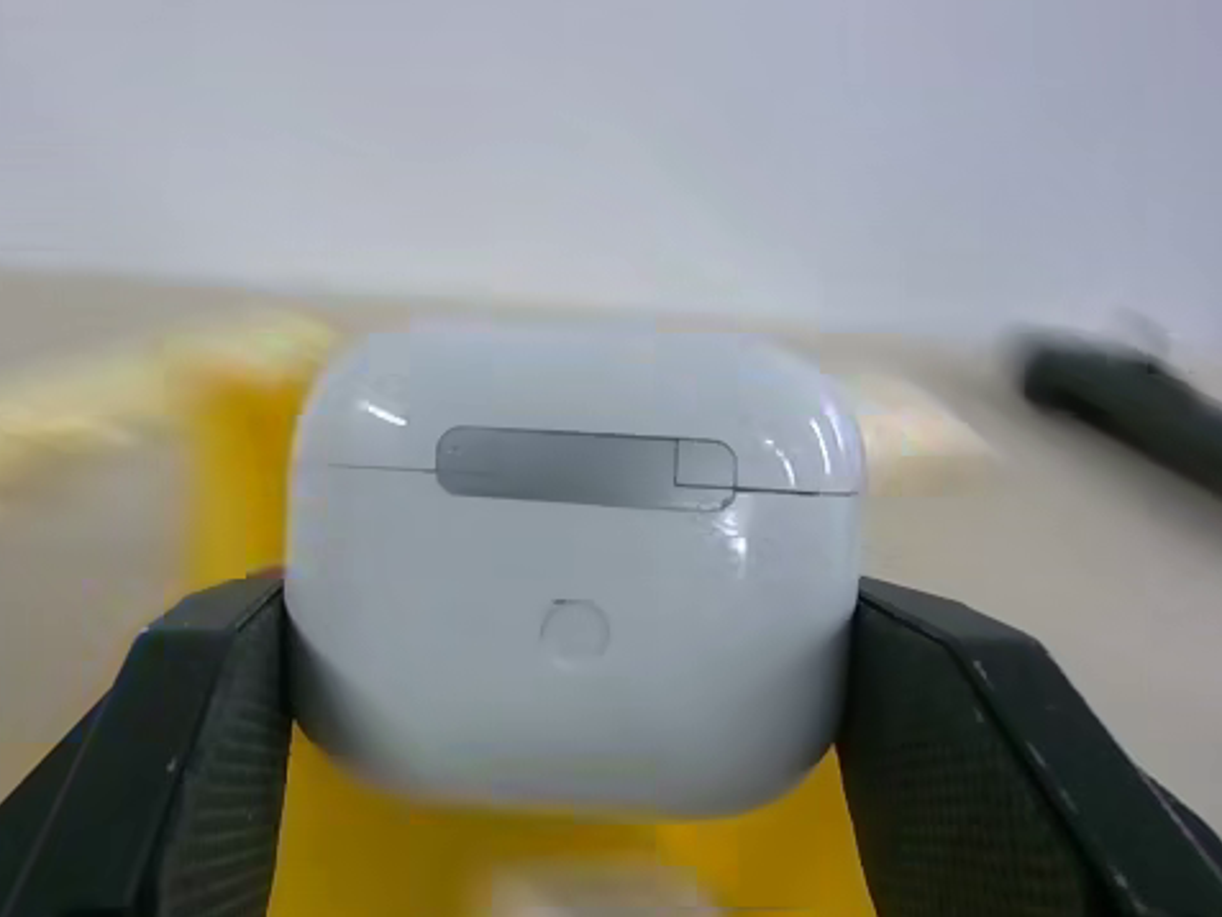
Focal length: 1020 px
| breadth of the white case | 5.0 cm |
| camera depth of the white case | 8.6 cm |
